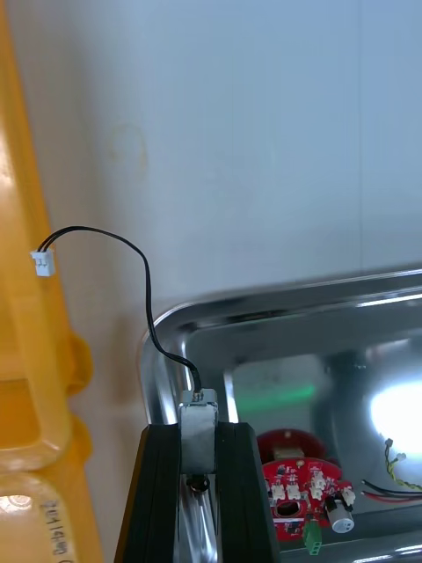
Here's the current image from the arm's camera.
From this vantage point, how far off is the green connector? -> Approx. 0.260m
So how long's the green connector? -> Approx. 0.024m
